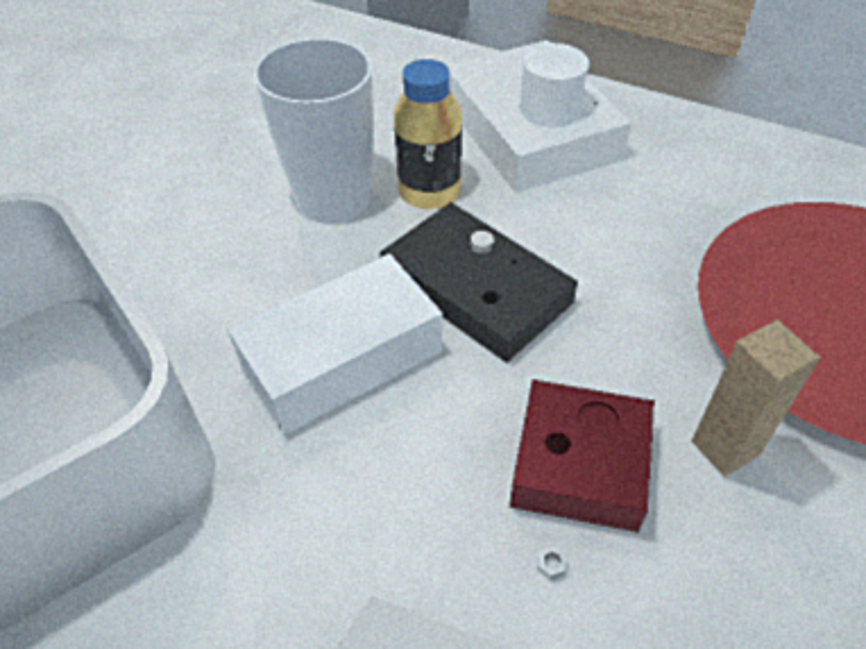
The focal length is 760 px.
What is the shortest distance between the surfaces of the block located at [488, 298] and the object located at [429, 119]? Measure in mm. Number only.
18
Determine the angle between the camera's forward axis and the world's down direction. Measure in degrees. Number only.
40
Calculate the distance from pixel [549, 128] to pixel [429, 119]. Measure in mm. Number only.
102
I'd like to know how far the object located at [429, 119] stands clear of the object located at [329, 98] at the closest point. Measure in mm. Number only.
12
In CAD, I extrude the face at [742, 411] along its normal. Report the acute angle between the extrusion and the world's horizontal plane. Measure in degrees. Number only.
0
